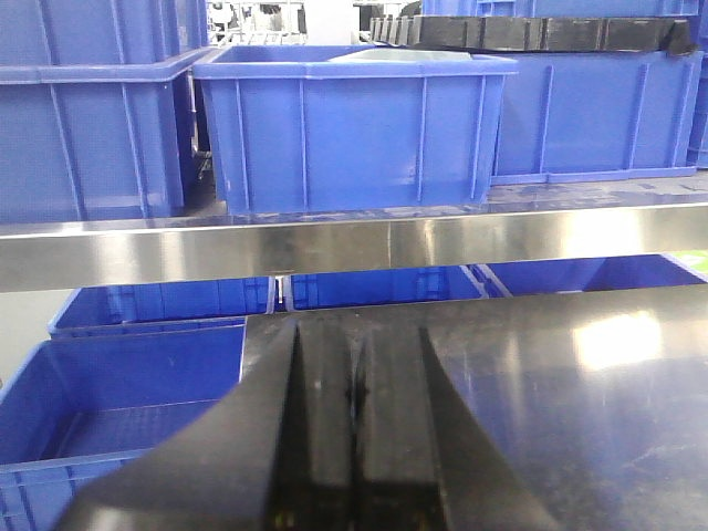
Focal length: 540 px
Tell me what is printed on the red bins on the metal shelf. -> The bins on the shelf are blue rather than red, and no printing can be made out on them.
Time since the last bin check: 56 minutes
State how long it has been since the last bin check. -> It has been 56 minutes since the last bin check.
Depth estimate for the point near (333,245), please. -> 585mm
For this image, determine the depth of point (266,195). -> 627mm
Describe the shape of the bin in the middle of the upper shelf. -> It is roughly a rectangular box with an open top, a protruding rim and vertical ribs on its side.
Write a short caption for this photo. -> Plastic bins sit on and around a metal shelf, with a dark gripper reaching in from the bottom.
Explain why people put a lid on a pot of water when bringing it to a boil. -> A lid traps heat and steam, so the water boils faster.
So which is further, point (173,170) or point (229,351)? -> Point (229,351)
